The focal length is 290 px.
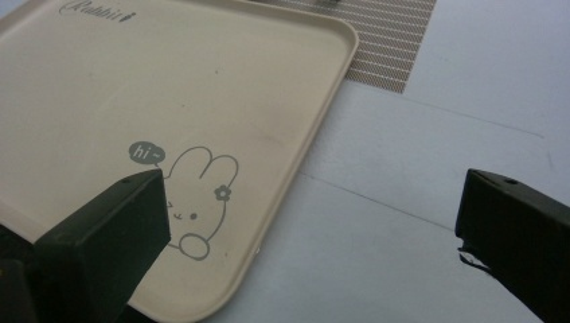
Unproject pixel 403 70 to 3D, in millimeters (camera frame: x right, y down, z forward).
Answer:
(100, -76, 244)

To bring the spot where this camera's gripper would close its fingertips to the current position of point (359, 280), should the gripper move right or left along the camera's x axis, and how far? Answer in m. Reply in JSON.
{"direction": "right", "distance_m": 0.034}

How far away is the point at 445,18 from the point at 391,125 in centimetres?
14.4

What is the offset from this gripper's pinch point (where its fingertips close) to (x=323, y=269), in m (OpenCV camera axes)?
(0.014, 0.056, 0.057)

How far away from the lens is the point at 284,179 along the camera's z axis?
0.199 metres

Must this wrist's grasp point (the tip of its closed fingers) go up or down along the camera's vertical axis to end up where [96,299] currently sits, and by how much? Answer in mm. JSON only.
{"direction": "down", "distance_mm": 21}

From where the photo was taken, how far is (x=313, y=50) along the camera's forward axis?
0.262m

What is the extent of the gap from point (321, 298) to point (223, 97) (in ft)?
0.552

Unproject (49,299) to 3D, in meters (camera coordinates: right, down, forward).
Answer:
(-0.044, 0.026, 0.054)

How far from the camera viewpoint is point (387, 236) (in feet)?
0.577

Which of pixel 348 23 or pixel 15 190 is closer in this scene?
pixel 15 190

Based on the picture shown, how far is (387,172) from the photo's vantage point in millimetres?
197

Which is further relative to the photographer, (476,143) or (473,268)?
(476,143)

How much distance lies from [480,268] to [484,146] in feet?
0.284

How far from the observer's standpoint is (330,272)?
0.168m

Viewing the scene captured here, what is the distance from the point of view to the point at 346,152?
0.208 metres

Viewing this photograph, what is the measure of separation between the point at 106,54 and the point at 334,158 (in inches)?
9.78

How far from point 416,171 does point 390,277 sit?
0.239ft

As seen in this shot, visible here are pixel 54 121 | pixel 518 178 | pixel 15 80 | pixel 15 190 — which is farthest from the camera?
pixel 15 80

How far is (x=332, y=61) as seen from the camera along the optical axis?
252mm

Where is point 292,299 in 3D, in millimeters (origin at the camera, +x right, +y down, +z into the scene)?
(4, 77, 162)

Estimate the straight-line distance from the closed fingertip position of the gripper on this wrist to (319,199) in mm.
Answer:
82

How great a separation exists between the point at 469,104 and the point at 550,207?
0.593 ft

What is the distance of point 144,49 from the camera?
0.287 meters

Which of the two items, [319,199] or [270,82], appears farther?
[270,82]

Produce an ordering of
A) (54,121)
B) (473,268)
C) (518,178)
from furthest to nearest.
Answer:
(54,121)
(518,178)
(473,268)

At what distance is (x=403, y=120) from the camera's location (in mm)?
218
